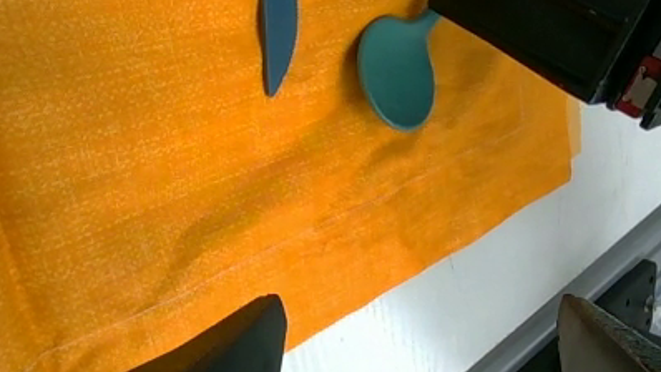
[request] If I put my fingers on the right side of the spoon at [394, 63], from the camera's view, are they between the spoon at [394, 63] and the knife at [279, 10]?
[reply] no
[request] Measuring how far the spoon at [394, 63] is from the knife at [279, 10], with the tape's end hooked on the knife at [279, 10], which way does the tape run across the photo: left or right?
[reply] right
